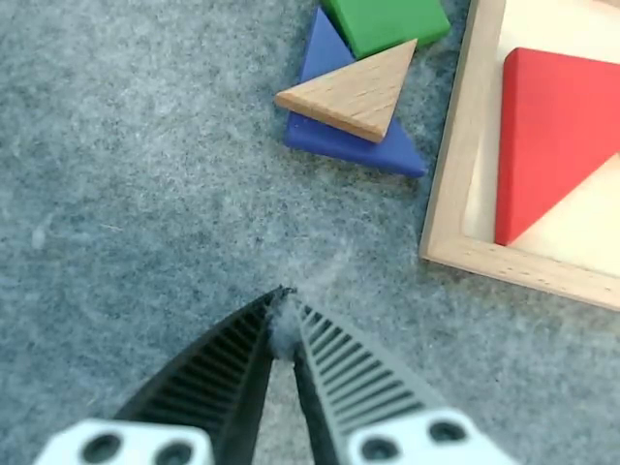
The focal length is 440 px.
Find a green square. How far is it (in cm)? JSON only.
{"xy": [373, 26], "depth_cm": 14.5}
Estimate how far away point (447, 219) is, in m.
0.138
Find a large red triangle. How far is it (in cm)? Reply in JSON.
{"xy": [560, 104], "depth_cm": 14.6}
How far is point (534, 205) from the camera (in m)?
0.140
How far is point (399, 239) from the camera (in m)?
0.145
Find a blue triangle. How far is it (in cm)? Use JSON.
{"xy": [394, 154], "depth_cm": 13.9}
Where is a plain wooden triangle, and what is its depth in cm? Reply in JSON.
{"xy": [354, 99], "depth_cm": 13.2}
